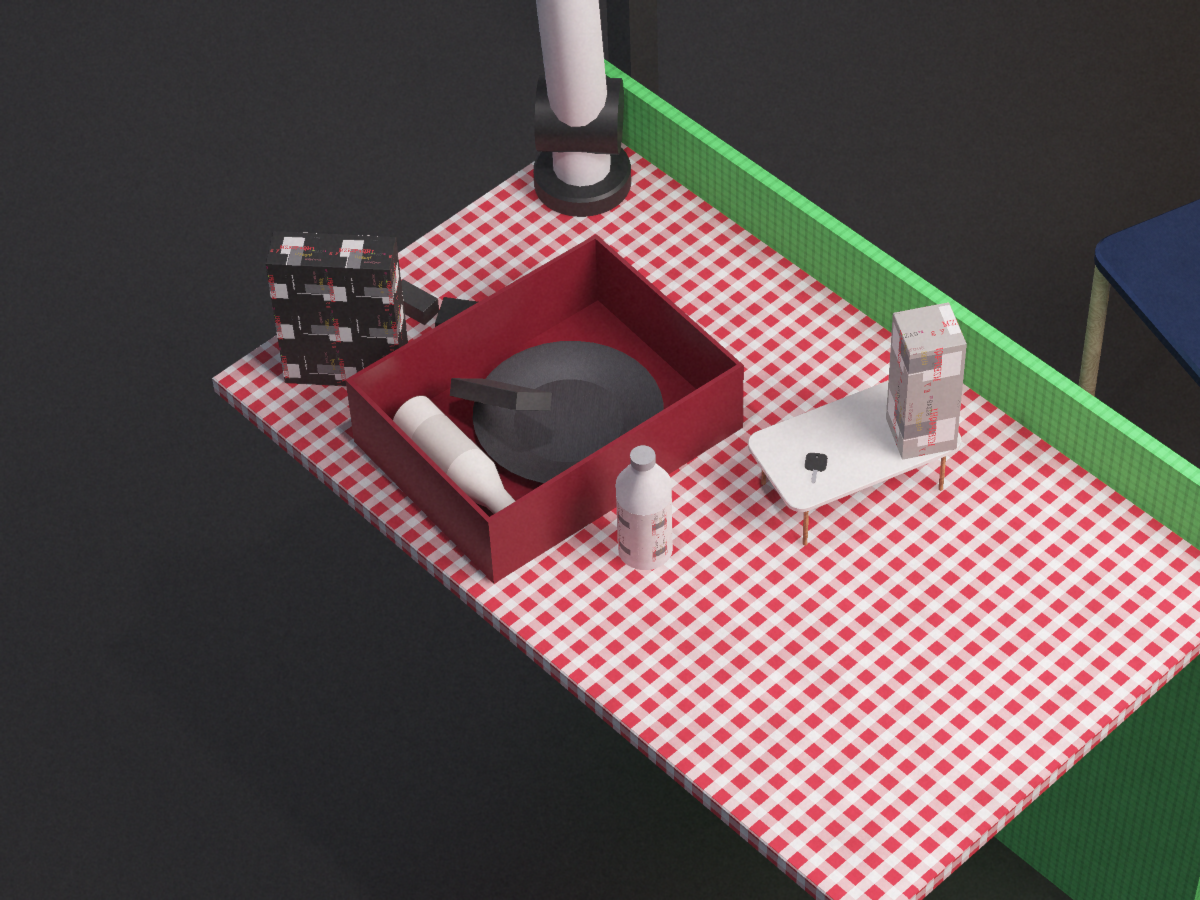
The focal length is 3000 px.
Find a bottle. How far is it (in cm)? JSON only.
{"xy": [644, 512], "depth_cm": 361.2}
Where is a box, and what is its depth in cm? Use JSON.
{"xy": [501, 394], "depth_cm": 374.6}
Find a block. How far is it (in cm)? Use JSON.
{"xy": [419, 303], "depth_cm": 396.7}
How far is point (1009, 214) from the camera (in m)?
5.359
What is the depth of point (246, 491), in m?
4.989
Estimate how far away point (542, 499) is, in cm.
364.4
